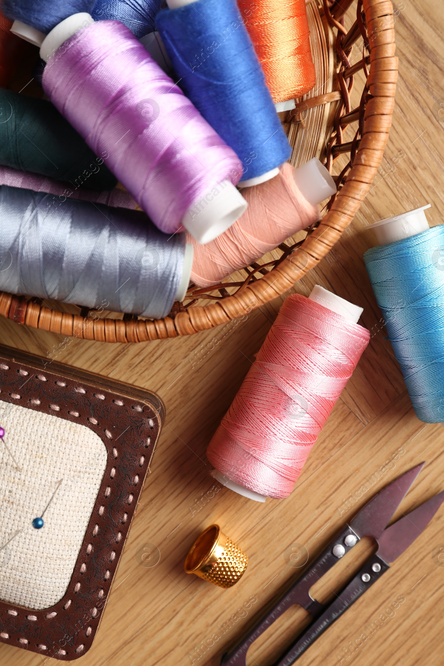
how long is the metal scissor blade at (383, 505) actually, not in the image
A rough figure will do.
It's 33 millimetres long.
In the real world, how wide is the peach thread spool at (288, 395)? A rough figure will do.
Around 28 millimetres, I'd say.
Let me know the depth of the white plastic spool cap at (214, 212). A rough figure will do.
Estimated at 174 millimetres.
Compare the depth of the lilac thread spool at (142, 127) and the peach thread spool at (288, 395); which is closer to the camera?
Looks like the lilac thread spool.
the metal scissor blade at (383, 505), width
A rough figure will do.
About 9 millimetres, judging by the image.
